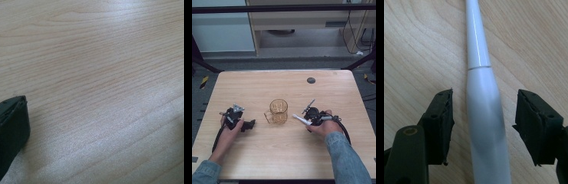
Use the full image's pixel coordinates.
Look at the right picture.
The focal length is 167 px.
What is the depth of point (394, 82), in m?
0.12
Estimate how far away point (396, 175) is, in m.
0.05
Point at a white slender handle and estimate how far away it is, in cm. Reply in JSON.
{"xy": [483, 111], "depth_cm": 9.3}
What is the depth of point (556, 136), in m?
0.07
